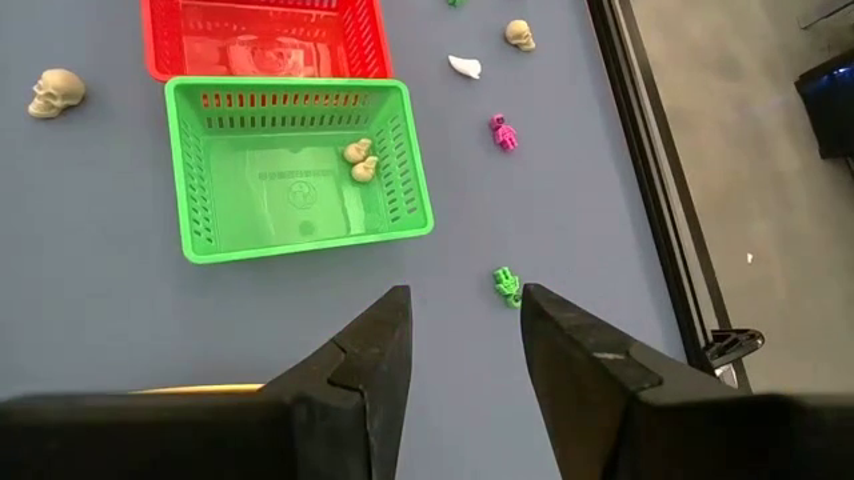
> How far is the green basket at (274, 200) in front of your fingers, counting only the direction they point? Give it in cm.
20.8 centimetres
> What direction, left or right, puts the gripper in line with the small cream skull at (60, 88)?
left
> From the wrist camera view, is the green basket at (274, 200) on the gripper's left side?
yes
> From what the wrist cam shows, up or down to be dead-on the small cream skull at (60, 88)?
up
